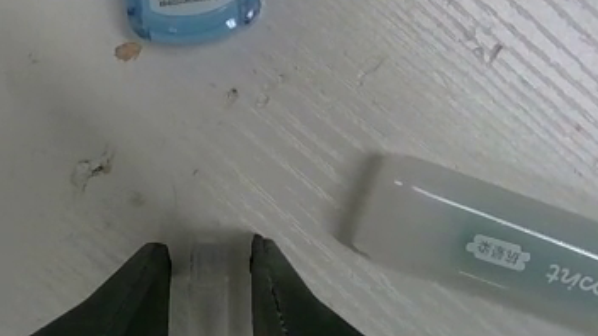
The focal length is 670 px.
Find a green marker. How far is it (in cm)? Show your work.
Position in the image: (437, 223)
Edges: (558, 320), (591, 221)
Size in pixels = √((591 − 558)² + (320 − 221)²) = 104 px
Physical size ≈ 2.2 cm
Depth = focal length × physical size ÷ size in pixels = 670 × 2.2 ÷ 104 = 14.2 cm
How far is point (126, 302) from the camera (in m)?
0.105
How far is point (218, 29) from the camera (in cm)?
13.3
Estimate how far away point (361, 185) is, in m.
0.147
